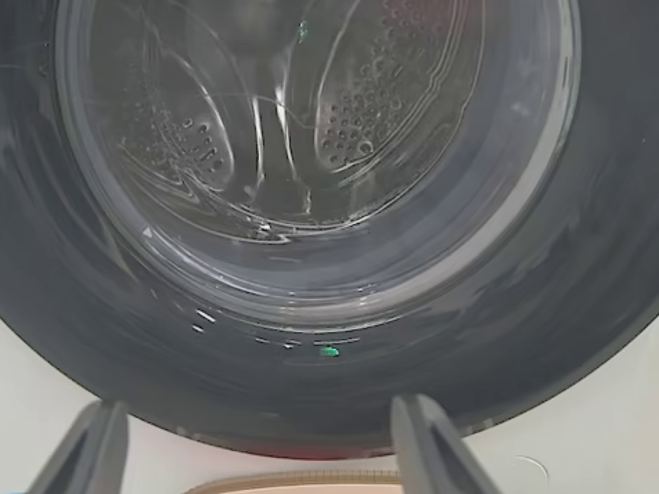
[request] What's the camera depth reading for the surface at <254, 406>? Measure in mm. No need to be exact. Format: JSON
[reply] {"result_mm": 473}
[request] dist the surface at <593, 252> to the surface at <381, 386>? Measure in mm. No need to be exact. Format: JSON
[reply] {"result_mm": 162}
[request] What distance is there between the surface at <486, 42> and the surface at <151, 346>? Measure in mm. No need to be exact. Format: JSON
[reply] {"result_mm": 288}
[request] what's the real distance the surface at <295, 219> to the surface at <254, 406>
Measure in mm. No need to be exact. Format: JSON
[reply] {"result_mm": 141}
[request] The surface at <593, 252> vs the surface at <295, 219>: is the first one nearer the camera? Format: JSON
[reply] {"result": true}
[request] So how far away from us is the surface at <151, 346> in this picture? Measure in mm. No need to be exact. Format: JSON
[reply] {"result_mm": 449}
